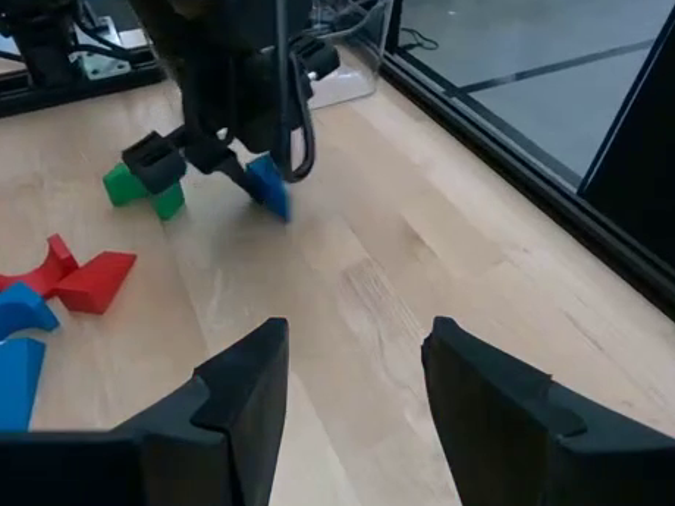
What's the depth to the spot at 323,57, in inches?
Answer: Close to 14.4 in.
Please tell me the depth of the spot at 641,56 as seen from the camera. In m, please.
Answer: It's about 2.526 m away.
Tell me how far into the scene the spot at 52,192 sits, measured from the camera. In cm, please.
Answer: The depth is 43.0 cm.
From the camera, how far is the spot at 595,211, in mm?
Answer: Around 385 mm.
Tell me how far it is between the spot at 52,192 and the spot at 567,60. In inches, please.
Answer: About 105.4 in, straight-line.
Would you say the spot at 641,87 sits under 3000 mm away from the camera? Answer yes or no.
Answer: Yes
